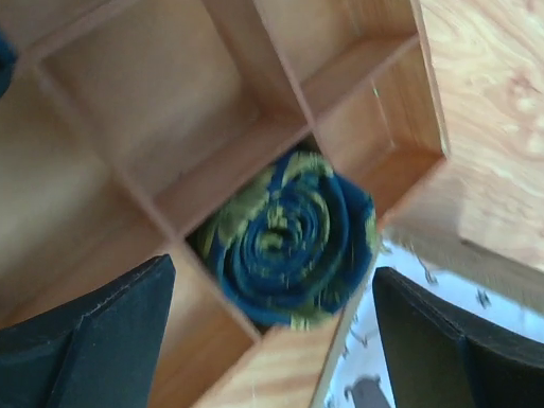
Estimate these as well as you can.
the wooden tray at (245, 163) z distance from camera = 19.5cm
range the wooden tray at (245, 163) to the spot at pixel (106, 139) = 6.6cm
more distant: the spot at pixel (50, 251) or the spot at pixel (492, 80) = the spot at pixel (492, 80)
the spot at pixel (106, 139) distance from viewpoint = 19.3cm
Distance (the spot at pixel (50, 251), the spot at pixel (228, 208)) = 8.8cm
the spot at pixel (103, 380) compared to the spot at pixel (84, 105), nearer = the spot at pixel (103, 380)
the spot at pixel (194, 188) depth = 20.0cm
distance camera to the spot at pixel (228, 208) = 18.2cm
